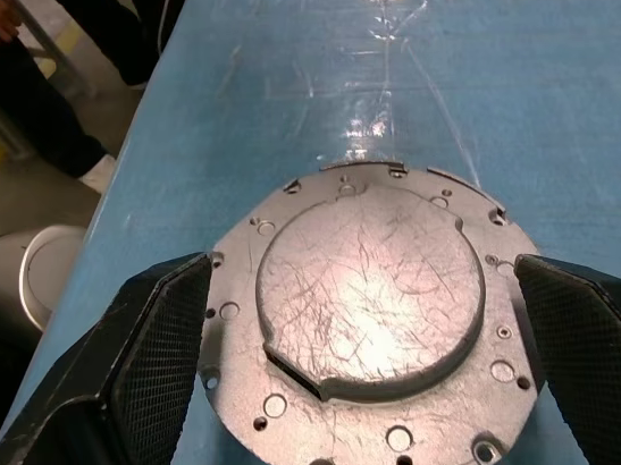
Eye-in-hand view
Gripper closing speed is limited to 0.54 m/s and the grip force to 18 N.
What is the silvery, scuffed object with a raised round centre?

It is a round metal plate-like part with holes around its edge.

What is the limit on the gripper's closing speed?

The closing speed is limited to 0.54 m/s.

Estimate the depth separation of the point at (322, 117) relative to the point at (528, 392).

12.2 cm.

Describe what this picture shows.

A scratched, round metal part with small holes around its rim sits on a blue surface between two black textured gripper fingers.

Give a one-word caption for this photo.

Gripper

